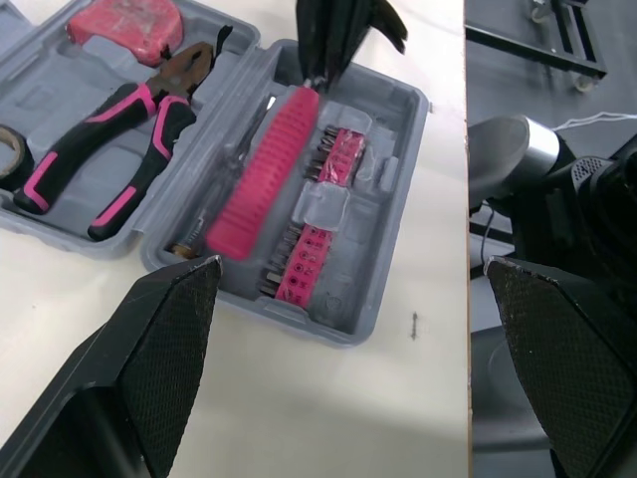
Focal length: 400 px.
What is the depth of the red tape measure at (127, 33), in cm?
24.3
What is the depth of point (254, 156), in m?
0.21
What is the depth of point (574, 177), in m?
0.33
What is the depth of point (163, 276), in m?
0.08
